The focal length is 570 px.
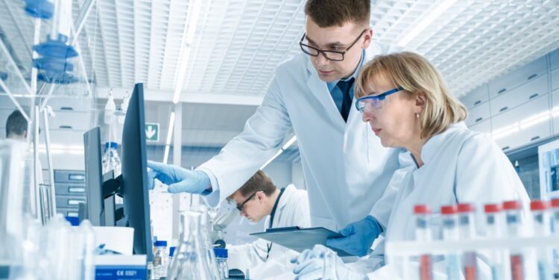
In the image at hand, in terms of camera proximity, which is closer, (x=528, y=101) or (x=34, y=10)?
(x=34, y=10)

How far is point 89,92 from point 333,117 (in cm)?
240

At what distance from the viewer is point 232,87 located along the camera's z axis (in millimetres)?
6074

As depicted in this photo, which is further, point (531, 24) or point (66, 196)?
point (531, 24)

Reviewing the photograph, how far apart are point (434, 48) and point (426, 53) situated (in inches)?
5.0

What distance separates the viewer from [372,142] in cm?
200

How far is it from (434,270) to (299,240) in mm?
738

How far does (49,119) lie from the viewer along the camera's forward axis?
95.4 inches

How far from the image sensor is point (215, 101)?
633 centimetres

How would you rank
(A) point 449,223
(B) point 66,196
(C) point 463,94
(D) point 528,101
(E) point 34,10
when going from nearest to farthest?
1. (A) point 449,223
2. (E) point 34,10
3. (B) point 66,196
4. (D) point 528,101
5. (C) point 463,94

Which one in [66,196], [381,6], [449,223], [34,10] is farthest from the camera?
[381,6]

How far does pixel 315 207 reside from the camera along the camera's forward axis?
7.16 ft

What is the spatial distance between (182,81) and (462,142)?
180 inches

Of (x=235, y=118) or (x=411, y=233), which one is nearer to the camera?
(x=411, y=233)

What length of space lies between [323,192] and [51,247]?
1521 millimetres

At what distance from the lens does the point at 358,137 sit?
6.56ft

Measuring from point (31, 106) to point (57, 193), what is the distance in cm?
139

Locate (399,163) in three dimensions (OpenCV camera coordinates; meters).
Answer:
(0.42, 0.08, 2.00)

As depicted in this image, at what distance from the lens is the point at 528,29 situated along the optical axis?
4.63 metres

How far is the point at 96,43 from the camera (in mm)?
4812

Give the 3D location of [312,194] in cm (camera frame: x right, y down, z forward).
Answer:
(13, 21, 219)

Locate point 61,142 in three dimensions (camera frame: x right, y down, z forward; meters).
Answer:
(-1.51, 0.02, 3.91)

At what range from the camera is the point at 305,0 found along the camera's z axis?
4.01m
